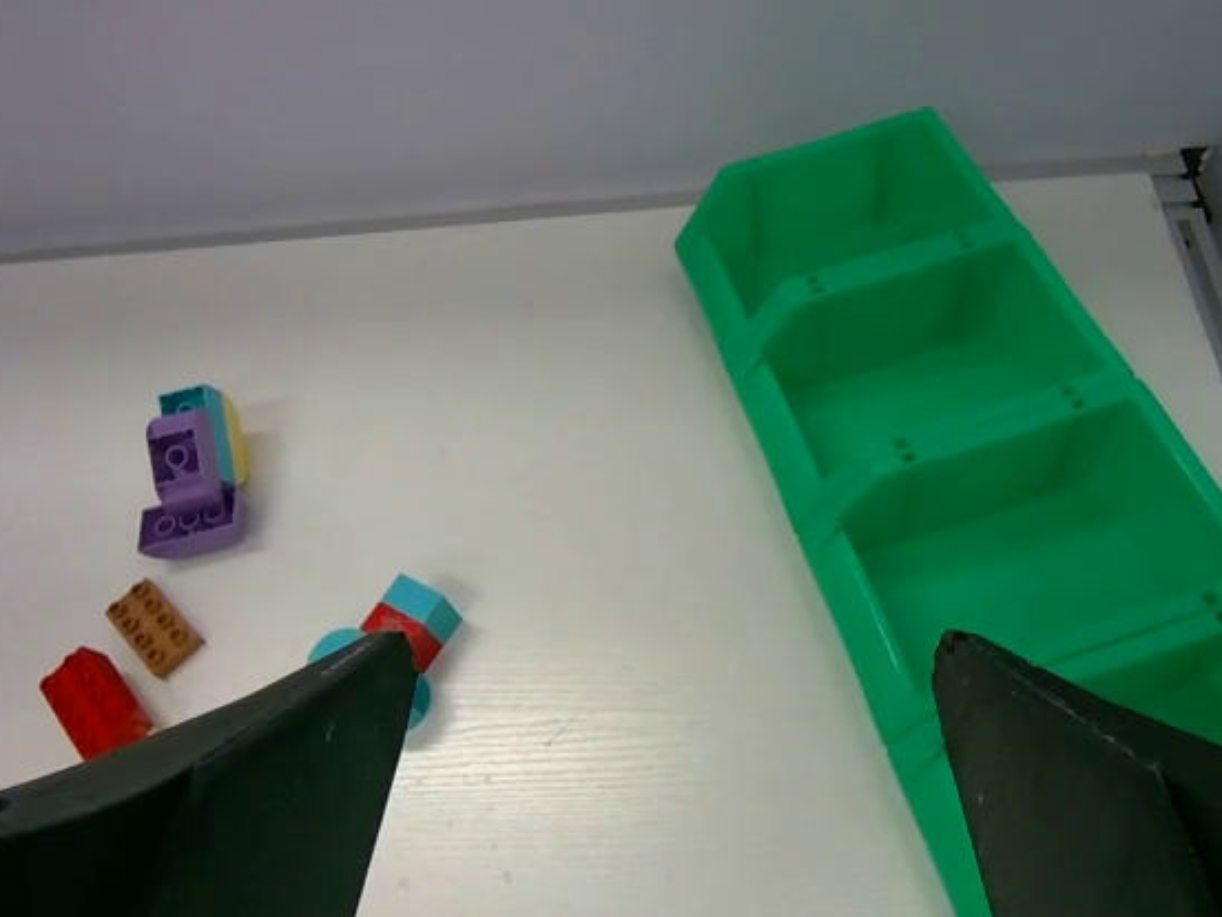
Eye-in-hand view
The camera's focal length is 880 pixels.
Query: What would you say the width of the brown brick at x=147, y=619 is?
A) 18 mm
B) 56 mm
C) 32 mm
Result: C
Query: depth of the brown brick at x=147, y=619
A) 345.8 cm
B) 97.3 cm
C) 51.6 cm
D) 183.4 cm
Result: C
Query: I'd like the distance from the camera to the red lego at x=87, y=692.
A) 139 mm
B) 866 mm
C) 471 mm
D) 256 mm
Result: C
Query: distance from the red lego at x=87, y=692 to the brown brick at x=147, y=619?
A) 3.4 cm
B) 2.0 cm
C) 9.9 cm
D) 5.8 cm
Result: D
